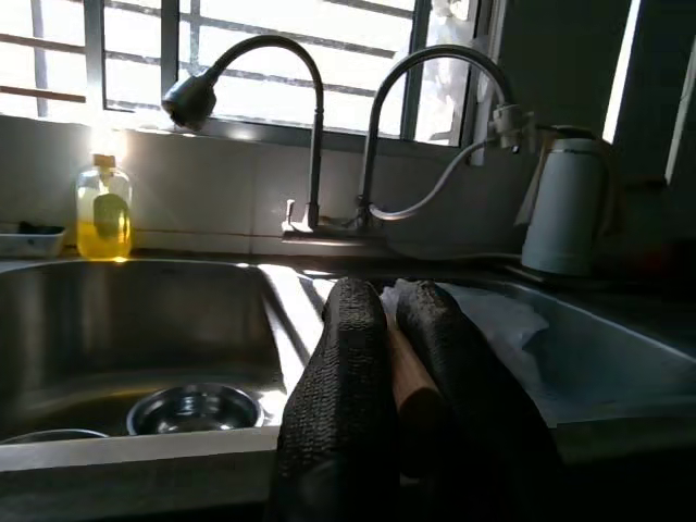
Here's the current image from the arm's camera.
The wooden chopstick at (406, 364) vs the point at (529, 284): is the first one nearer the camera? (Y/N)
Y.
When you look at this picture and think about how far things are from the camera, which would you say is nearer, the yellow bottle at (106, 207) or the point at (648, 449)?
The point at (648, 449).
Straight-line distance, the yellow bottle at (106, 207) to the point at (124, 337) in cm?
19.6 centimetres.
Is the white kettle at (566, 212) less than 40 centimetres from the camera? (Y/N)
N.
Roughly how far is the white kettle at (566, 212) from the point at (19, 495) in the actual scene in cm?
78.1 centimetres.
